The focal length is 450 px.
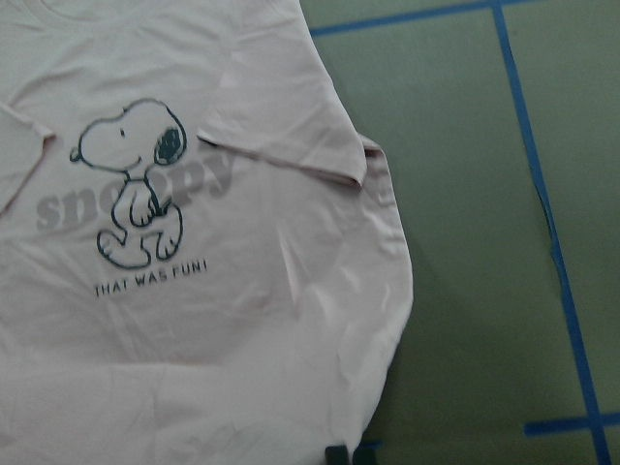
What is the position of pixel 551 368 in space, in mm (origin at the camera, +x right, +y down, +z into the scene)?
(205, 117, 381)

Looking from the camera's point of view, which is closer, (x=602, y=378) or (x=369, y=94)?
(x=602, y=378)

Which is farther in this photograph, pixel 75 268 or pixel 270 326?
pixel 75 268

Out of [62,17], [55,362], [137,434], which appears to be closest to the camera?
[137,434]

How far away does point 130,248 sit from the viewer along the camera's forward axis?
429 mm

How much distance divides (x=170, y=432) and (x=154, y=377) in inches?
1.97

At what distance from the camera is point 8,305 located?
429 millimetres

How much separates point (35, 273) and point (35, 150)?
5.07 inches

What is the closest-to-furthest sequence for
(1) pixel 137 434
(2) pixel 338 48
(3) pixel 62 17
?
(1) pixel 137 434
(2) pixel 338 48
(3) pixel 62 17

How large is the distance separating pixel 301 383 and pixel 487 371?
6.32 inches

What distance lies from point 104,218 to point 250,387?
0.219 metres

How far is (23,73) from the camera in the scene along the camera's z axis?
482mm

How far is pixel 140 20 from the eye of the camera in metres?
0.485

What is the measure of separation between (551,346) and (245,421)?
266 millimetres

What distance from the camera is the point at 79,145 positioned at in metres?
0.458

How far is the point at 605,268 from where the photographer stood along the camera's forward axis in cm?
39.4

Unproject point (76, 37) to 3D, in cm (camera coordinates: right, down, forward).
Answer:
(-25.6, -21.1, 48.6)

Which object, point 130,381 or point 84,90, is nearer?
point 130,381

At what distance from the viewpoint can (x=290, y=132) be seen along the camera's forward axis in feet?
1.444

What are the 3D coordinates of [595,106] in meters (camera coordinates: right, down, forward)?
(0.271, -0.119, 0.426)

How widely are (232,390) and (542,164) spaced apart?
347 millimetres

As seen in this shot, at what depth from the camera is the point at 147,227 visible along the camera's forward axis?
0.433m

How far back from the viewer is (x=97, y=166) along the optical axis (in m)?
0.452
